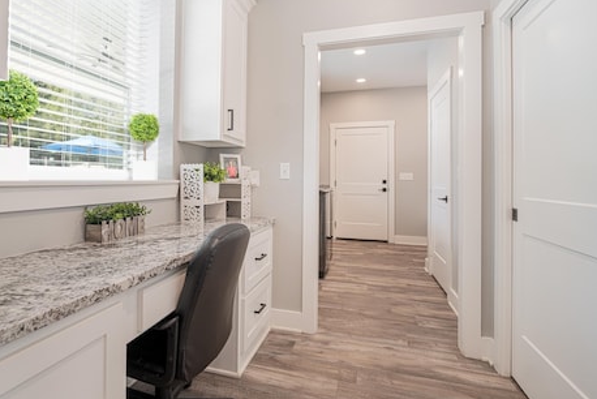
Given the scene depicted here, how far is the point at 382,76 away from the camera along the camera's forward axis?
16.5 feet

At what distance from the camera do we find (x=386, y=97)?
18.9 ft

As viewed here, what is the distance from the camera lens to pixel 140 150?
6.22 feet

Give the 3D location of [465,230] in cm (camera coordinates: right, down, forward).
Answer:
(101, 17, 213)

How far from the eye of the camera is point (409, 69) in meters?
4.74

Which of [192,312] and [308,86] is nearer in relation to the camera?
[192,312]

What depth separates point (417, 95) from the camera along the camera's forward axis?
5.64m

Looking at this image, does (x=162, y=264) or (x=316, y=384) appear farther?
(x=316, y=384)

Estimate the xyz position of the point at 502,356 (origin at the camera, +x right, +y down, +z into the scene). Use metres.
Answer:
(1.11, 0.85, 2.01)

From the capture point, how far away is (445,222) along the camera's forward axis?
3314mm

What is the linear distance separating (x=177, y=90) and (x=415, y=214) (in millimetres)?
4715

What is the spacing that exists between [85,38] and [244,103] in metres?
1.09

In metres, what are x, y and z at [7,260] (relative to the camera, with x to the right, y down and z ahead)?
(-0.98, 0.20, 1.03)

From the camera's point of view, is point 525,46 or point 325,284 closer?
point 525,46

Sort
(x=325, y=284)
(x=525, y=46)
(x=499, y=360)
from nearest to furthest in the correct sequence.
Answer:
(x=525, y=46)
(x=499, y=360)
(x=325, y=284)

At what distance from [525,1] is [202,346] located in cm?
218

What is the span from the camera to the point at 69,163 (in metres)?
1.42

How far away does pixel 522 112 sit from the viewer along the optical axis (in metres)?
1.78

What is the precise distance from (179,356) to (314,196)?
140 cm

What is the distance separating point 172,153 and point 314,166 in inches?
38.1

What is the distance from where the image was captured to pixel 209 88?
1.96 m

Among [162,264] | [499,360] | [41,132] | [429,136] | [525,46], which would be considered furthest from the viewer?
[429,136]

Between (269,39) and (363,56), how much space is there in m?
2.21
